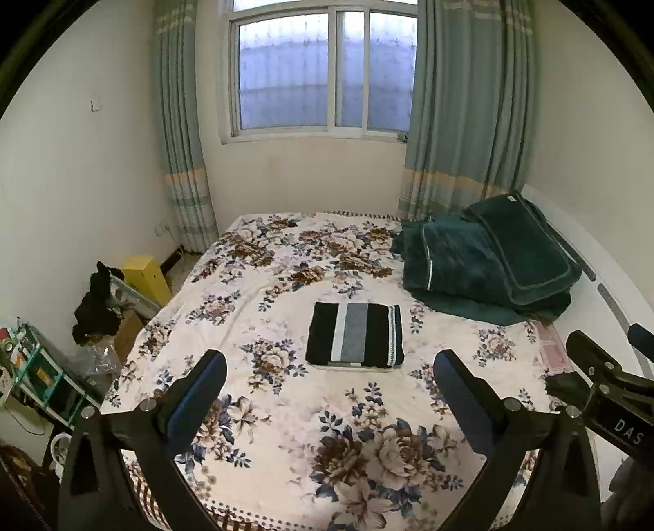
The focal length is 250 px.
depth of the striped garment near x=354, y=336: 78 cm
dist the smooth floral cotton-like bedsheet near x=286, y=409 to pixel x=487, y=374: 66 cm
depth to the green quilt near x=490, y=262: 87 cm
depth at the smooth floral cotton-like bedsheet near x=286, y=409: 61 cm
